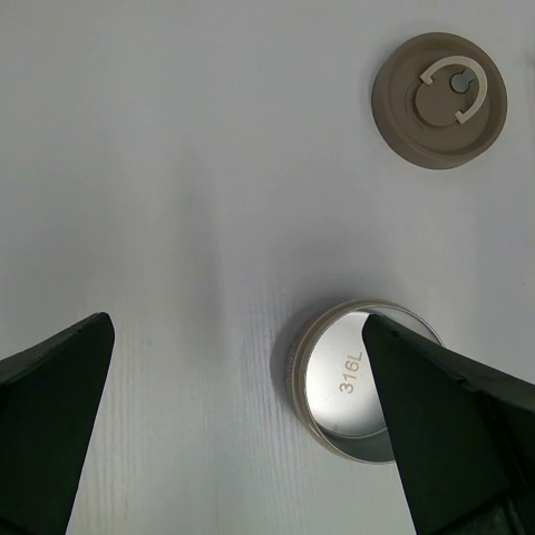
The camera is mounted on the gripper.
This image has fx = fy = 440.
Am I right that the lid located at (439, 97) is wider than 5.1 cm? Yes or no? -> yes
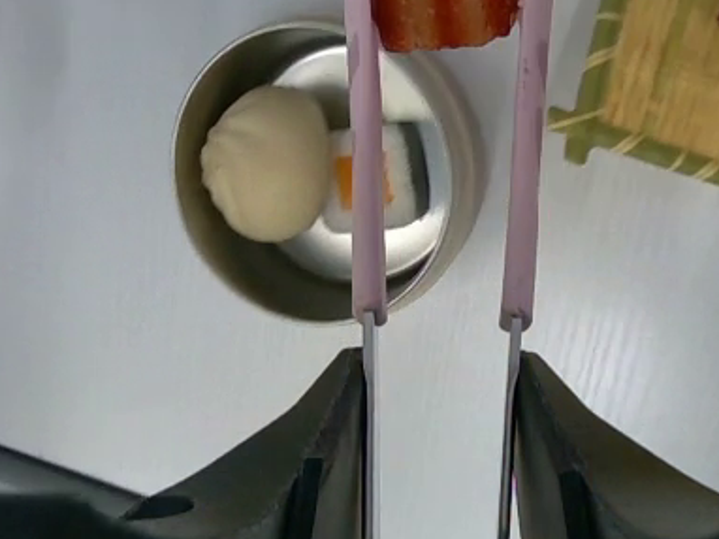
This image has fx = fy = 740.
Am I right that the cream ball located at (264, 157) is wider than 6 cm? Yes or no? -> no
